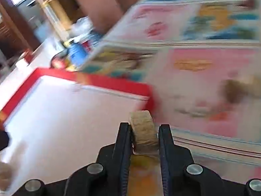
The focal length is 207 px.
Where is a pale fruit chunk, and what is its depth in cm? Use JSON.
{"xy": [144, 132], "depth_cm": 11.6}
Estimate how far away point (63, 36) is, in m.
2.106
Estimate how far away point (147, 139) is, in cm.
11.3
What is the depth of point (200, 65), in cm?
26.0
